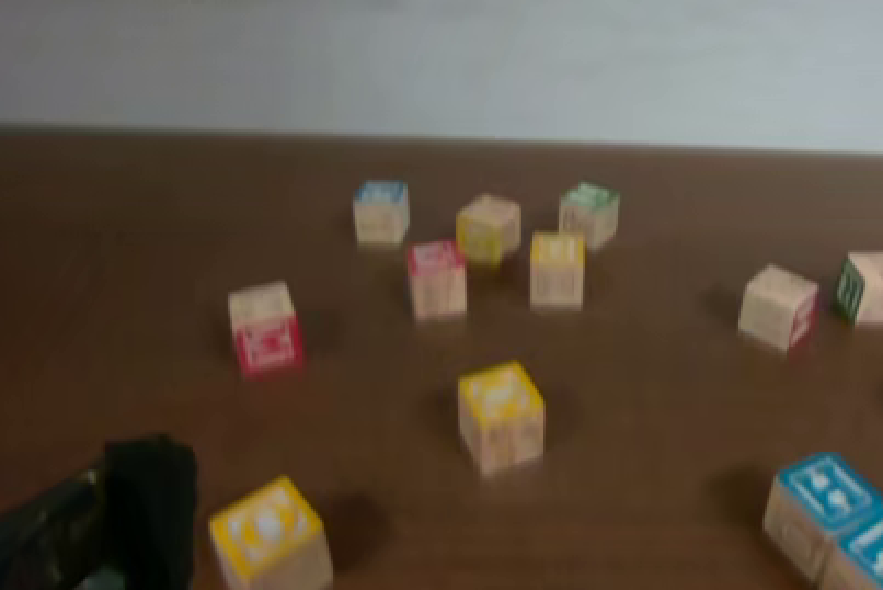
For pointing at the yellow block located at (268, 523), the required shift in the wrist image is down.
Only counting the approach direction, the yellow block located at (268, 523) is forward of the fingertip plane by 10.9 centimeters.
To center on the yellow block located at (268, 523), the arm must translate left.
